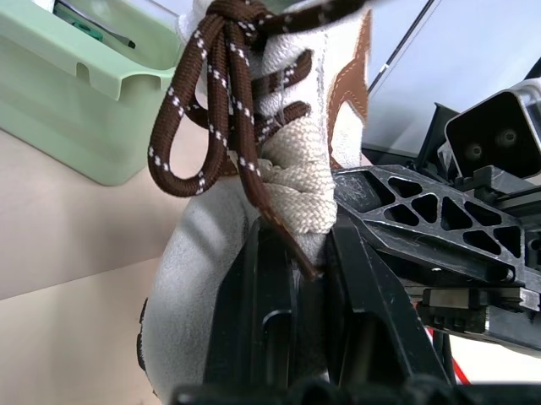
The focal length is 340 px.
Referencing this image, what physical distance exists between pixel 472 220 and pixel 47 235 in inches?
11.67

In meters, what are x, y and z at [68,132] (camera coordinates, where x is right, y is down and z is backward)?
(-0.177, -0.063, -0.294)

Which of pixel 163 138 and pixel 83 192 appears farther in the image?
pixel 83 192

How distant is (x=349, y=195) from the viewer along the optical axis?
0.10 m

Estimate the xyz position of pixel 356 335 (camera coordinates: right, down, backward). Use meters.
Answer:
(0.016, 0.025, -0.062)

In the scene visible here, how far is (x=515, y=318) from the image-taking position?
3.94 inches

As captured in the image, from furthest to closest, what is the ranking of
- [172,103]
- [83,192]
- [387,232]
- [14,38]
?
[83,192] > [14,38] > [387,232] > [172,103]

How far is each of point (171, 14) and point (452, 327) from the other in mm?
359

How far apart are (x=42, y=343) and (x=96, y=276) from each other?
6.0cm

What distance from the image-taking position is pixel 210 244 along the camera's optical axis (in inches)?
3.80

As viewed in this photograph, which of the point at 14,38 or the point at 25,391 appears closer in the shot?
the point at 25,391

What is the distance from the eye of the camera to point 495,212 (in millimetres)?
106

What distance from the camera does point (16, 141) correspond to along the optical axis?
0.32m

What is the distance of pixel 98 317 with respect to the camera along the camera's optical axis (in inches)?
9.45

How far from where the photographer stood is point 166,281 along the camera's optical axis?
96mm

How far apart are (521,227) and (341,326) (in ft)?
0.26

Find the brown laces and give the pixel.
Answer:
(224, 110)

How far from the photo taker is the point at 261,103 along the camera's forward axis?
7.6cm
